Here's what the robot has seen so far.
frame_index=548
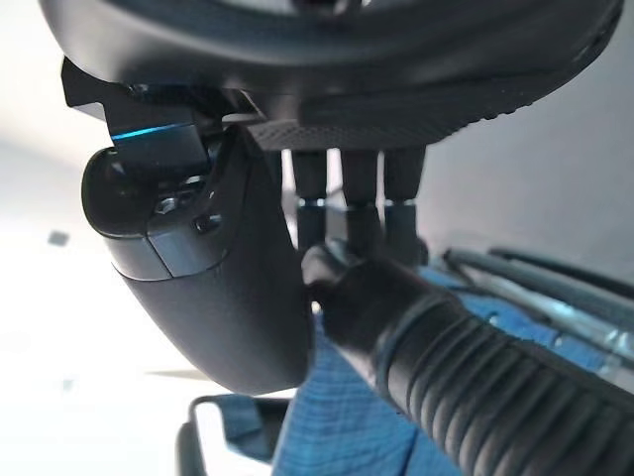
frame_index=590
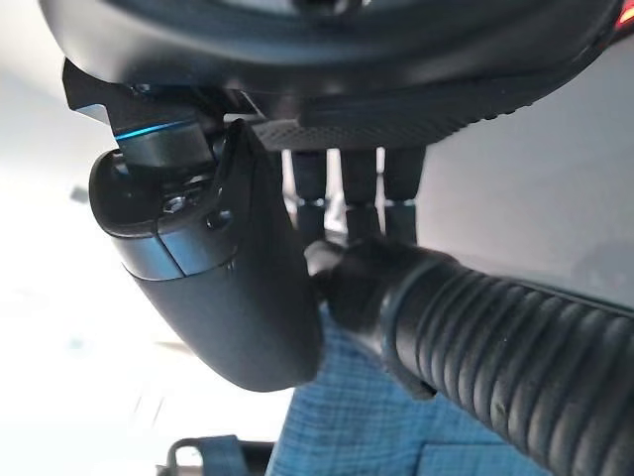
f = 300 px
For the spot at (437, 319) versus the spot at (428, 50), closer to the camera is the spot at (428, 50).
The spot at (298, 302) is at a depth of 86 millimeters.
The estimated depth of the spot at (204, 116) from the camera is 63 millimeters.
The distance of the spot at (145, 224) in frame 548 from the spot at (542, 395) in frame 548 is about 81 millimeters.
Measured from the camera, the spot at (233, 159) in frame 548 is 64 millimeters away.
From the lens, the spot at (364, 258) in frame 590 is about 95 millimeters away.
